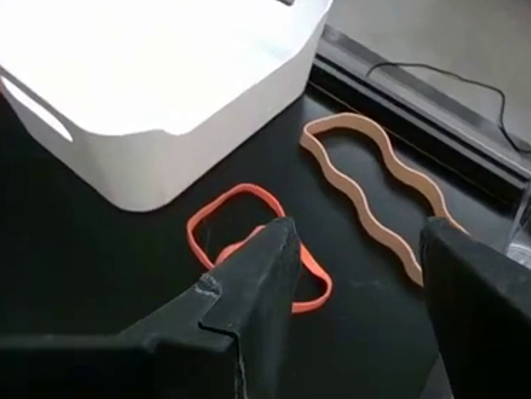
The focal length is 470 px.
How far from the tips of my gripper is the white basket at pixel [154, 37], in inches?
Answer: 11.9 inches
